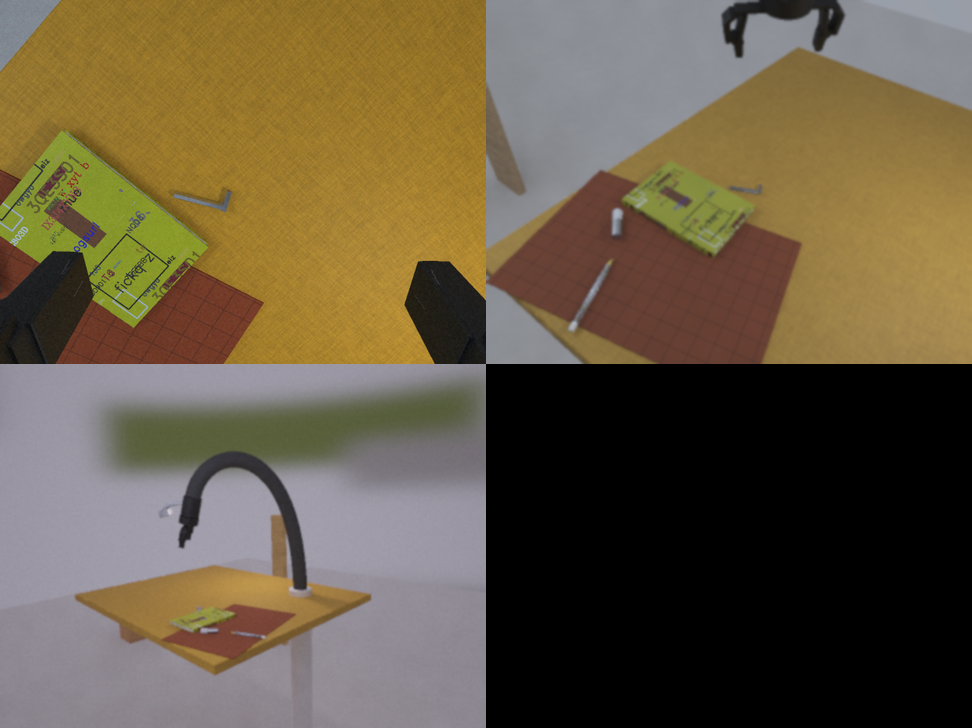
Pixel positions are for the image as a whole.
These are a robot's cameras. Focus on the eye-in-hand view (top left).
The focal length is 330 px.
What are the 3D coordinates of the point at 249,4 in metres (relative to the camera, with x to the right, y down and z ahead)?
(0.006, -0.165, 0.308)

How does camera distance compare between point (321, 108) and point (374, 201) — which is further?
point (374, 201)

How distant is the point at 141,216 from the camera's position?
330 mm

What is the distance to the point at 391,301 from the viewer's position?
0.39 m

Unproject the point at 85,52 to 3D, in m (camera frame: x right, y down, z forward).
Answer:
(-0.144, -0.119, 0.306)

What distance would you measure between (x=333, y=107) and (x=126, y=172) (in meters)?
0.22

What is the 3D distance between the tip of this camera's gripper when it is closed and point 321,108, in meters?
0.26

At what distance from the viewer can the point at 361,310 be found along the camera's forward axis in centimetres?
38.8

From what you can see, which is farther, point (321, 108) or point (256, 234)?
point (256, 234)

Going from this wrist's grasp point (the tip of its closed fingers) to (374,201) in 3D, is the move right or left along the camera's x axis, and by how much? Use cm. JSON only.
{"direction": "right", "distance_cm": 14.1}

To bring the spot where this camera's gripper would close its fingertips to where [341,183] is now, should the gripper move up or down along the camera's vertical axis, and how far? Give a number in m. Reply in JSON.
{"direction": "up", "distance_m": 0.029}

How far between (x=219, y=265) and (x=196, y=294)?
0.04 metres

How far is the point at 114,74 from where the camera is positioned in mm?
312

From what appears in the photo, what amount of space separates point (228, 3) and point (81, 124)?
0.18 metres

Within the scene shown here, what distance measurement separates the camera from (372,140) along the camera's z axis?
0.34 m

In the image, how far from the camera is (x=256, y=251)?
0.36 m

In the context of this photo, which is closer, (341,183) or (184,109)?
(184,109)

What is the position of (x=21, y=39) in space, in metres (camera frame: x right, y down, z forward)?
(-0.761, -0.490, 1.147)

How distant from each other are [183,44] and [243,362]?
354 mm

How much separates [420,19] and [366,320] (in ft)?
1.08

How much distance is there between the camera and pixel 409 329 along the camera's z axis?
1.310 feet

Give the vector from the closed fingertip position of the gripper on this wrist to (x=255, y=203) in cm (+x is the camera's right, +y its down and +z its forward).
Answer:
(1.2, -0.8, 24.3)

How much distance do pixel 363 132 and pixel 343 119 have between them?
2.6 centimetres

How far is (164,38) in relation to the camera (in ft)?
1.01

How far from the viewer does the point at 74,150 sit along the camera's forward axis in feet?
1.02
